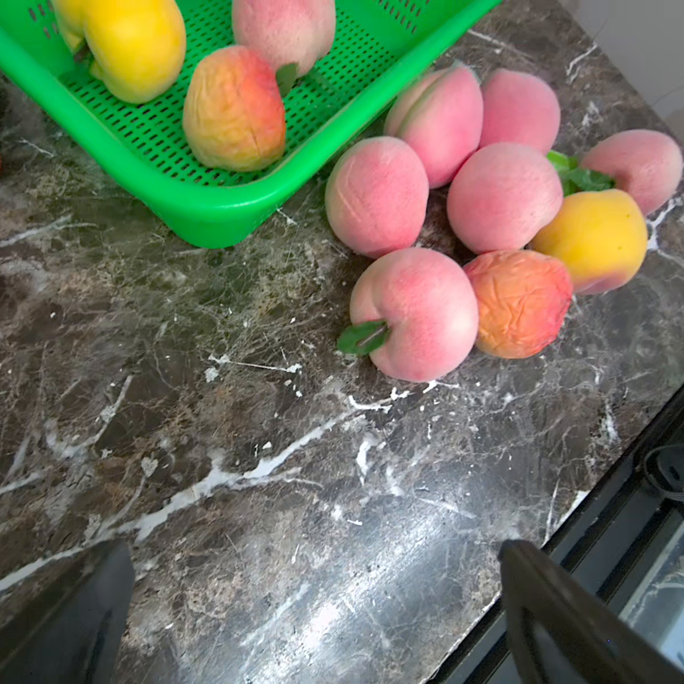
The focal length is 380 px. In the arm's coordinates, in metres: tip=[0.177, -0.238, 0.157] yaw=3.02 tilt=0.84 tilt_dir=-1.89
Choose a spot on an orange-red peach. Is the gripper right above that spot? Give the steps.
Orange-red peach: pixel (235, 115)
Spot straight below the gripper: (258, 516)
Error right in the picture ≈ -0.032 m
Error up in the picture ≈ 0.227 m
Picture right, in the arm's axes = (cos(yaw), sin(yaw)) = (cos(3.02), sin(3.02)) = (-0.993, 0.121)
Picture up, in the arm's axes = (-sin(yaw), cos(yaw)) = (-0.121, -0.993)
Move = error right × picture right + error up × picture up = -0.032 × (-0.993, 0.121) + 0.227 × (-0.121, -0.993) = (0.004, -0.229) m
Goal = tip + move = (0.177, -0.238) + (0.004, -0.229) = (0.181, -0.467) m
Length of the move = √(0.004² + (-0.229)²) = 0.229 m
Lined up (within 0.02 m)? 0.229 ≥ 0.02, so no
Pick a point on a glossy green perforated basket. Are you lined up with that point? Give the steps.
Glossy green perforated basket: pixel (212, 205)
Spot straight below the gripper: (258, 516)
Error right in the picture ≈ -0.037 m
Error up in the picture ≈ 0.133 m
Picture right, in the arm's axes = (cos(yaw), sin(yaw)) = (cos(3.02), sin(3.02)) = (-0.993, 0.121)
Picture up, in the arm's axes = (-sin(yaw), cos(yaw)) = (-0.121, -0.993)
Move = error right × picture right + error up × picture up = -0.037 × (-0.993, 0.121) + 0.133 × (-0.121, -0.993) = (0.021, -0.137) m
Goal = tip + move = (0.177, -0.238) + (0.021, -0.137) = (0.198, -0.375) m
Length of the move = √(0.021² + (-0.137)²) = 0.139 m
Lined up (within 0.02 m)? 0.139 ≥ 0.02, so no
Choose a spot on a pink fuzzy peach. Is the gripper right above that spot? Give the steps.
Pink fuzzy peach: pixel (375, 193)
Spot straight below the gripper: (258, 516)
Error right in the picture ≈ 0.063 m
Error up in the picture ≈ 0.187 m
Picture right, in the arm's axes = (cos(yaw), sin(yaw)) = (cos(3.02), sin(3.02)) = (-0.993, 0.121)
Picture up, in the arm's axes = (-sin(yaw), cos(yaw)) = (-0.121, -0.993)
Move = error right × picture right + error up × picture up = 0.063 × (-0.993, 0.121) + 0.187 × (-0.121, -0.993) = (-0.085, -0.178) m
Goal = tip + move = (0.177, -0.238) + (-0.085, -0.178) = (0.092, -0.416) m
Length of the move = √((-0.085)² + (-0.178)²) = 0.197 m
Lined up (within 0.02 m)? 0.197 ≥ 0.02, so no
